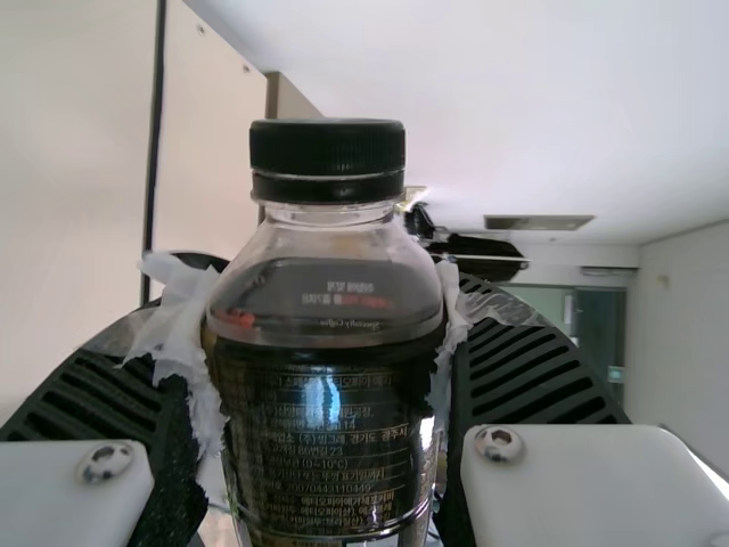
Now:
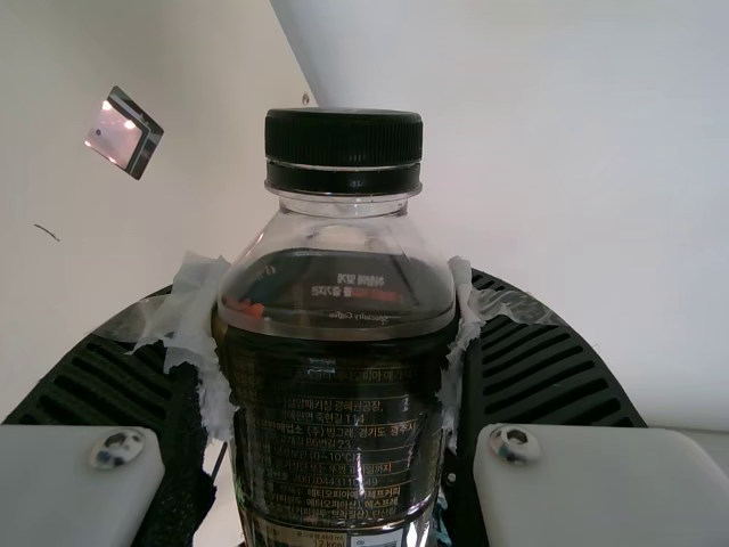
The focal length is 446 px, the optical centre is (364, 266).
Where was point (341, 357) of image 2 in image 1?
moved
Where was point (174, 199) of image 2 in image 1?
out of view
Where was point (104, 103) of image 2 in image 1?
out of view
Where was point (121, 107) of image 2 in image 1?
out of view
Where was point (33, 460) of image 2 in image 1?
on the gripper
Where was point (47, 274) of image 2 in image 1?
out of view
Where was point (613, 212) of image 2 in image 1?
out of view
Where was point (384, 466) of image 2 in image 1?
moved
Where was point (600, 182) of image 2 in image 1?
out of view
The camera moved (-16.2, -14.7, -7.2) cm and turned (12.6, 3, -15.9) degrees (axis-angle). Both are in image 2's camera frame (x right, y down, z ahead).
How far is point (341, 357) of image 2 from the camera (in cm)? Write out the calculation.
Same point in image 1: it moved, so can't triangulate
Estimated depth ≈ 8.8 cm
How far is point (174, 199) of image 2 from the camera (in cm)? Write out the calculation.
Same point in image 1: out of view, so can't triangulate
Estimated depth ≈ 44.6 cm
